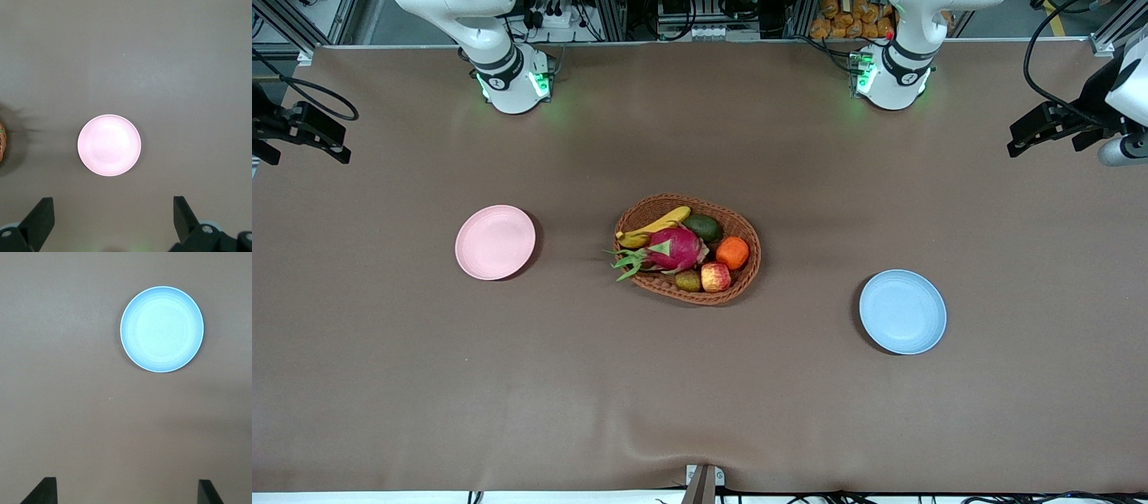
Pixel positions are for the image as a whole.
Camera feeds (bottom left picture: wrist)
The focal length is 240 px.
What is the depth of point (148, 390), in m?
0.630
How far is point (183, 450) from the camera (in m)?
0.666
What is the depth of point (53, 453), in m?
0.679
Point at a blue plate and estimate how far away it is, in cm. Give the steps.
Position in the image: (162, 328)
Edge pixels: (162, 286), (162, 372)
Apparent size = 372 − 286 = 86 px
Physical size ≈ 20.0 cm
Distance = focal length × physical size / apparent size = 240 × 20.0 / 86 = 55.8 cm
